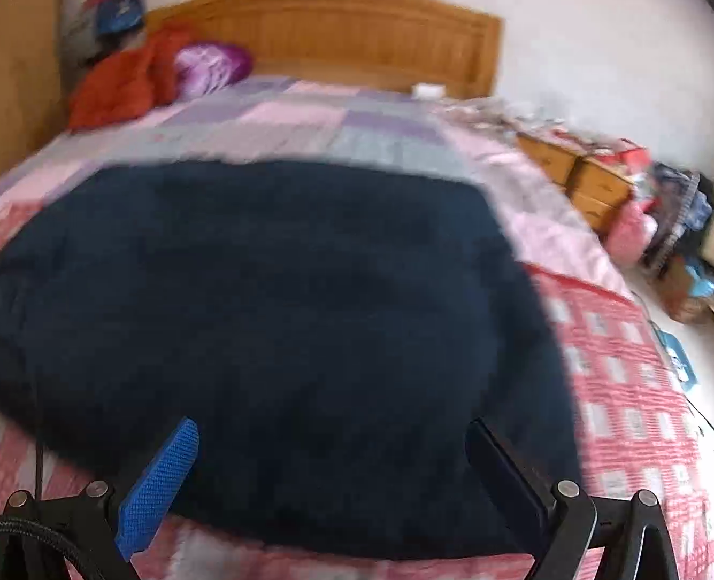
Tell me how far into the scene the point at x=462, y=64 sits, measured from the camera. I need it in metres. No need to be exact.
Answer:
1.40 metres
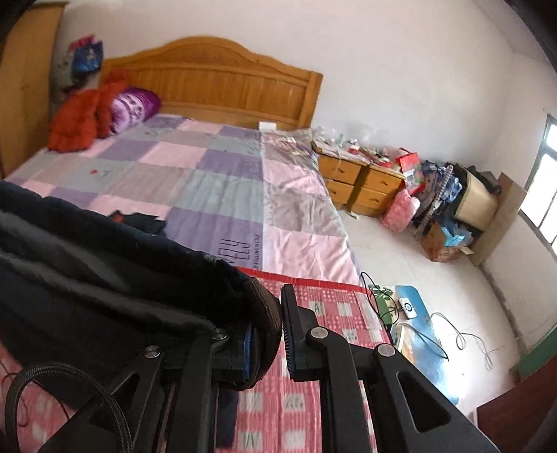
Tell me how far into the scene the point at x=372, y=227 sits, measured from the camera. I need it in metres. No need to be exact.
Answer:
1.95 metres
